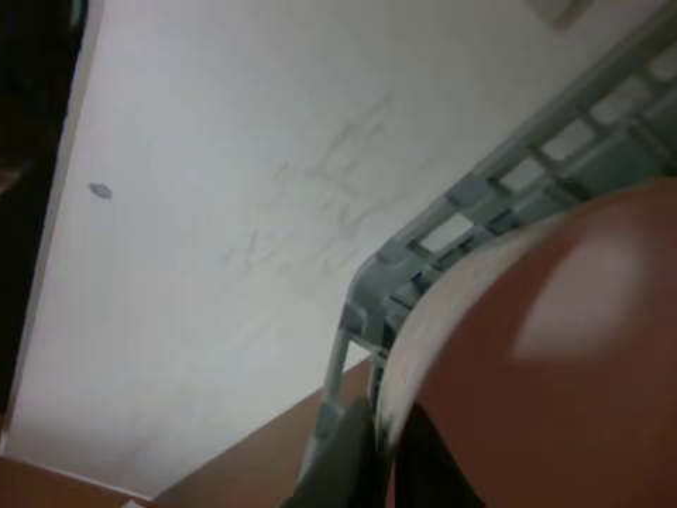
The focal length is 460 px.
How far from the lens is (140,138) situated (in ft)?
1.232

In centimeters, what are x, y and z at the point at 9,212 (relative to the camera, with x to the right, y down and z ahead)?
(-92.9, -11.8, 137.6)

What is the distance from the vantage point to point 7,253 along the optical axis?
4.333 ft

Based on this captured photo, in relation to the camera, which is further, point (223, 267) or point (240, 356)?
point (240, 356)

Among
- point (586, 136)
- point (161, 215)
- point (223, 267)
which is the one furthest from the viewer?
point (223, 267)

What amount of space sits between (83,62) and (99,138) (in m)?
0.064

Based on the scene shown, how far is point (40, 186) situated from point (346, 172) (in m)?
1.431

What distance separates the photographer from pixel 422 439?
72mm

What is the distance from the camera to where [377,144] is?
33.6 centimetres

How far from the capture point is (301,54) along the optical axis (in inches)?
11.71

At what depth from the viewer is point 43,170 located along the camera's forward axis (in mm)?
1491

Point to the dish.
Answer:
(638, 352)

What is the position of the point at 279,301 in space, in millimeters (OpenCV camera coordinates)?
(-62, 51, 503)

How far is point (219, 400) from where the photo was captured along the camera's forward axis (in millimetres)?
714

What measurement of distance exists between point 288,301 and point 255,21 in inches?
11.33

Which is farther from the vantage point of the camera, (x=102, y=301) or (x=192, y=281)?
(x=102, y=301)

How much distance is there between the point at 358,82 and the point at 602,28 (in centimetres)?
15.0

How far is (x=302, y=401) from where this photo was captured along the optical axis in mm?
654
